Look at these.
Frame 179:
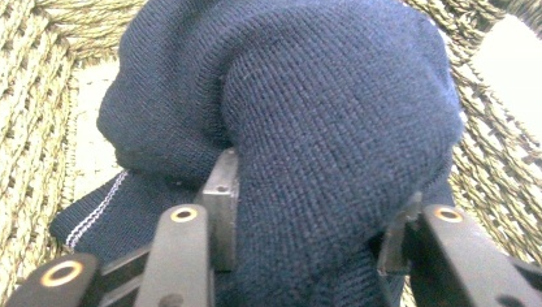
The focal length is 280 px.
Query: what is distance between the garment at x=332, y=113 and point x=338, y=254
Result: Approximately 3.4 centimeters.
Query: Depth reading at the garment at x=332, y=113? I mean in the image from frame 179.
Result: Approximately 7.0 centimeters.
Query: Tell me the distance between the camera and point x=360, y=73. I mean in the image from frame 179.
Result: Approximately 7.1 centimeters.
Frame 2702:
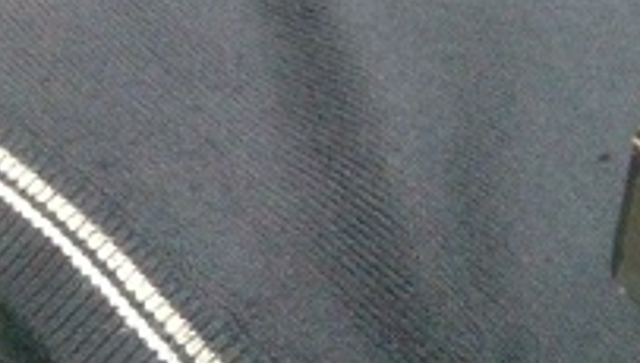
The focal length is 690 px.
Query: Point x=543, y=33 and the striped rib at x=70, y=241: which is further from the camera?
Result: Point x=543, y=33.
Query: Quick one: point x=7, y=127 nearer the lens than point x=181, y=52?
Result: Yes.
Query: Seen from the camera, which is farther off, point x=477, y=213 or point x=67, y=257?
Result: Point x=477, y=213.
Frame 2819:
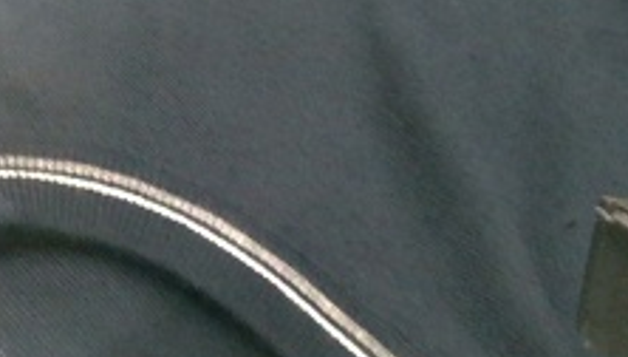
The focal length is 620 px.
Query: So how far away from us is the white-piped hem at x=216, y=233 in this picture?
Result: Approximately 16.1 centimeters.
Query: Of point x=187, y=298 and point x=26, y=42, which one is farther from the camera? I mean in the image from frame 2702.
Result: Point x=26, y=42.
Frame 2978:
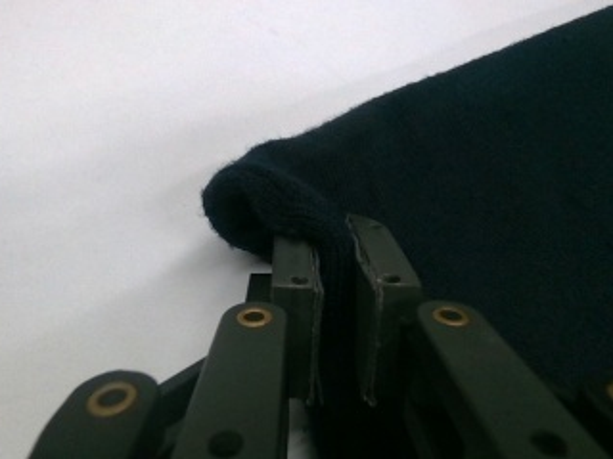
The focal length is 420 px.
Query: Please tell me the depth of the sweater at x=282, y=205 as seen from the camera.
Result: Approximately 9.0 centimeters.
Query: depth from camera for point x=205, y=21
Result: Approximately 16.6 centimeters.
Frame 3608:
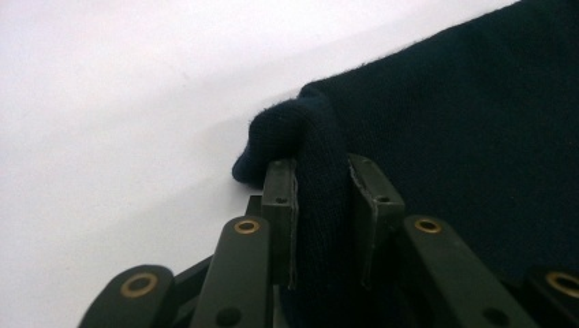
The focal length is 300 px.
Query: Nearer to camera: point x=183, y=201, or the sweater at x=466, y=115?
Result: Point x=183, y=201.
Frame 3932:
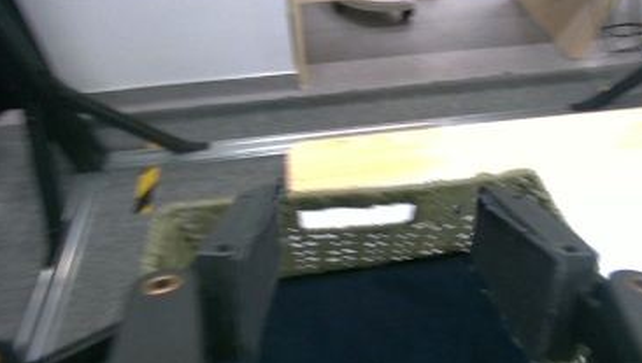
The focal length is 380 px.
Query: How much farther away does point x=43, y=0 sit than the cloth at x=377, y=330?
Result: Approximately 88.5 centimeters.
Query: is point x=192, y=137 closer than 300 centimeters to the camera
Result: Yes.
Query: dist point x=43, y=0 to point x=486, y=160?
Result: Approximately 135.4 centimeters.
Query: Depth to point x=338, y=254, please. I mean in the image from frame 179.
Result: Approximately 6.6 centimeters.
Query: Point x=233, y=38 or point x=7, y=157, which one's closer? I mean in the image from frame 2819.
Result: Point x=7, y=157.
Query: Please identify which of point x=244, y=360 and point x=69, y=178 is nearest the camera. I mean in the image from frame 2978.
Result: Point x=244, y=360.
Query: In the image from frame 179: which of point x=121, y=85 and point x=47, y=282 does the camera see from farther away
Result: Point x=121, y=85.
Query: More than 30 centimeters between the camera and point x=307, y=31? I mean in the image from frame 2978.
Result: No.
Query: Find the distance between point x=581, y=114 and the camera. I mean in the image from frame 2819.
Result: Approximately 24.1 centimeters.
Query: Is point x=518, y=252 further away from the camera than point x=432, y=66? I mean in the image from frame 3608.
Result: No.
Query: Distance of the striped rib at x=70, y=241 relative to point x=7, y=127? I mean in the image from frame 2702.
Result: Approximately 2.8 centimeters.
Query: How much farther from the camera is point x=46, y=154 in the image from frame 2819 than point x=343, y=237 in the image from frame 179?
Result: 9.1 centimeters.
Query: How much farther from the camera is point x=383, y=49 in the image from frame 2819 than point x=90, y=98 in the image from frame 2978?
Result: 9.6 centimeters.
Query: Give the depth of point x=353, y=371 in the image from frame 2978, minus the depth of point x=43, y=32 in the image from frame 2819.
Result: -10.3 centimeters.
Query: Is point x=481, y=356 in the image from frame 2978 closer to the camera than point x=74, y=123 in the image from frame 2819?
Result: Yes.
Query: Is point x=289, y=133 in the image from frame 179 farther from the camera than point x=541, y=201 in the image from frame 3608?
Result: No.
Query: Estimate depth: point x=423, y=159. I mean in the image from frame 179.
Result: Approximately 6.7 centimeters.
